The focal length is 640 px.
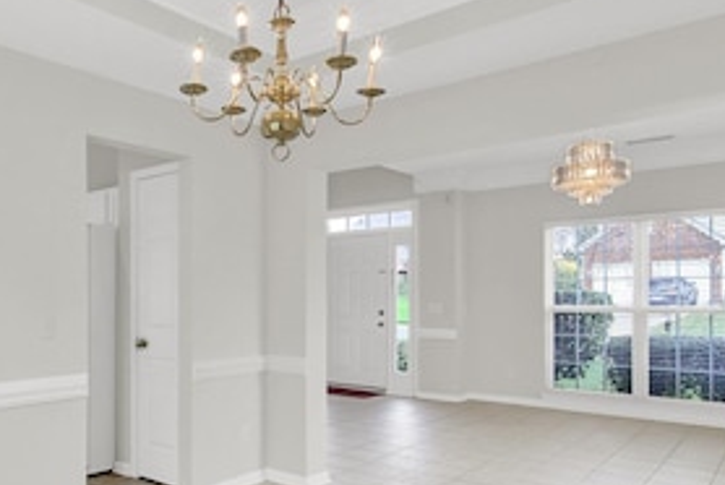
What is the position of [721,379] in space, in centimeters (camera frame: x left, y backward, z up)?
(-344, -779, -148)

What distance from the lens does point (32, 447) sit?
2931 millimetres

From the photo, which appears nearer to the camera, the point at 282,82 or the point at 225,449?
the point at 282,82

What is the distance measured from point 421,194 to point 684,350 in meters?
3.31

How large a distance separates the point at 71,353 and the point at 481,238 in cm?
650

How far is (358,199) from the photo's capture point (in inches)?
364

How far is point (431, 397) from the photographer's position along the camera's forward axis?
8.74 metres

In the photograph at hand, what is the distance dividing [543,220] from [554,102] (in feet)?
16.0

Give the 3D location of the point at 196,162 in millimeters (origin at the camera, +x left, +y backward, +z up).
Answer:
(1116, -4172, 524)

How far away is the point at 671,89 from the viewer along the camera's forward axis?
3.63 m

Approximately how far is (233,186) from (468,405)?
5020 millimetres

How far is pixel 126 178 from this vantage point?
4566mm

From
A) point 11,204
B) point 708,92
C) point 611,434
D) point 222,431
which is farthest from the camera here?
point 611,434

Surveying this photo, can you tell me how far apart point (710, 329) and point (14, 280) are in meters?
7.18

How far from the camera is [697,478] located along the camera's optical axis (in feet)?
18.2

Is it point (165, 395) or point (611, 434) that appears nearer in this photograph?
point (165, 395)

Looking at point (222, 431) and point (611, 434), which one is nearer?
point (222, 431)

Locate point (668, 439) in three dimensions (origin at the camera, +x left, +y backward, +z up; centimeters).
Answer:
(-269, -691, -190)

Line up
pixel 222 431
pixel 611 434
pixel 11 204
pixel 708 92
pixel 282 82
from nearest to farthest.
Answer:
pixel 282 82 < pixel 11 204 < pixel 708 92 < pixel 222 431 < pixel 611 434

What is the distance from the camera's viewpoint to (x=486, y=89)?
13.3 ft

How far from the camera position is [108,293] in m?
4.52

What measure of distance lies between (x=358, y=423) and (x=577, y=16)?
474cm

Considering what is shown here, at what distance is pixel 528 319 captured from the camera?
28.4ft
